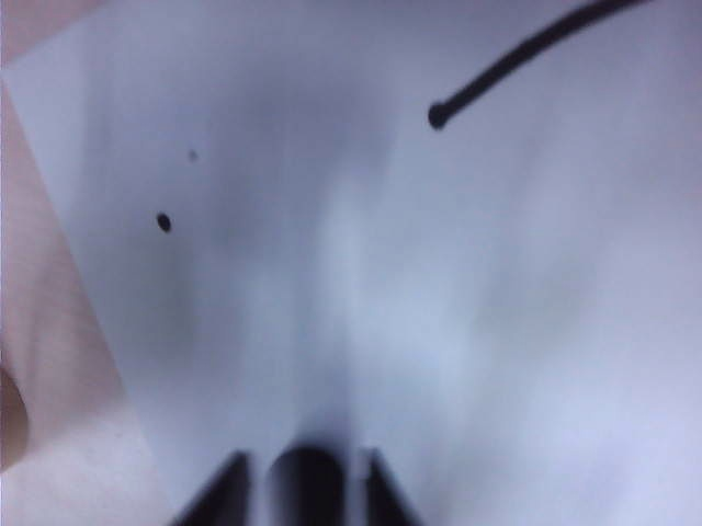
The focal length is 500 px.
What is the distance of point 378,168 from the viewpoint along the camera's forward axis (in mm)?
124

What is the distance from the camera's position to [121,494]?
0.185 metres

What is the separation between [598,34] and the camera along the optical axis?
103 mm

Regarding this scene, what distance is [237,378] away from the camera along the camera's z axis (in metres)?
0.155

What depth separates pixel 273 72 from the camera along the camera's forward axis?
12.8 centimetres

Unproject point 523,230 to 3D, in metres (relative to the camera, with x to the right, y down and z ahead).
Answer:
(0.039, -0.007, 0.116)

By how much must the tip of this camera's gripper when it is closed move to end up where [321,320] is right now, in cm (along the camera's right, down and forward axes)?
(-0.1, -2.1, 4.4)

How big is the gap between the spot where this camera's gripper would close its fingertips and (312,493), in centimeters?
5.9

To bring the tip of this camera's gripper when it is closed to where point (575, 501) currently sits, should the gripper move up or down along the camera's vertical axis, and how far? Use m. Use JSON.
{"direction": "down", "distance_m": 0.024}

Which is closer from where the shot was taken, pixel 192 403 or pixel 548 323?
pixel 548 323

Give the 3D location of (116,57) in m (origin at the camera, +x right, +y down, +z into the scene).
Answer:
(-0.069, -0.058, 0.143)

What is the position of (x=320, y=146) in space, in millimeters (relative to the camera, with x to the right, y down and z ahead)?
(-9, -30, 128)

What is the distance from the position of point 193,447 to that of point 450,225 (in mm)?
115

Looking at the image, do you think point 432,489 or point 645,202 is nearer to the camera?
point 645,202

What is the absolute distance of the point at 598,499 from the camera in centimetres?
12.5

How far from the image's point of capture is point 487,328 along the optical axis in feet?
0.408

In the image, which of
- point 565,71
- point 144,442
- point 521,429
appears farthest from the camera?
point 144,442

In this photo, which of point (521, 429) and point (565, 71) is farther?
point (521, 429)

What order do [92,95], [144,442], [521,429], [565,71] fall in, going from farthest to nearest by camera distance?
[144,442]
[92,95]
[521,429]
[565,71]

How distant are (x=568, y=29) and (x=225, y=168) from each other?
0.298 ft

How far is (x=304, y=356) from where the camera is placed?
145 millimetres

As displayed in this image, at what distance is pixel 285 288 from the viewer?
0.465 ft

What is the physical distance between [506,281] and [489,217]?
16 mm

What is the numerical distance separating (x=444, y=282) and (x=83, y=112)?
0.390 feet

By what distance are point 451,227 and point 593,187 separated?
3.2cm

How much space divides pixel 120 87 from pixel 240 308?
73 mm

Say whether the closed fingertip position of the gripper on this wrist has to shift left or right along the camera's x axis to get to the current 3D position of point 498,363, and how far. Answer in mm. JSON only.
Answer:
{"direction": "right", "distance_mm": 44}
